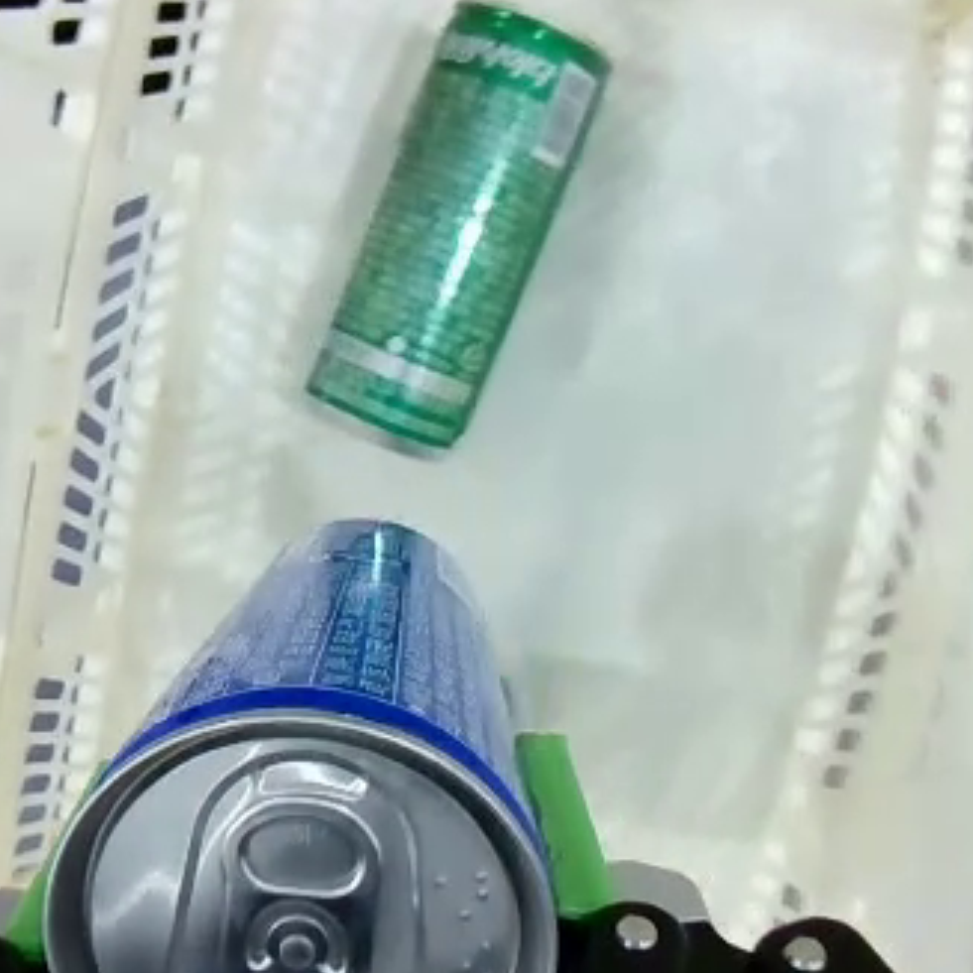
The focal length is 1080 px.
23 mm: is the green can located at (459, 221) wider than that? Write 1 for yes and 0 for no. 1
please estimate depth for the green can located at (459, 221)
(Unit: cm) 29.4 cm
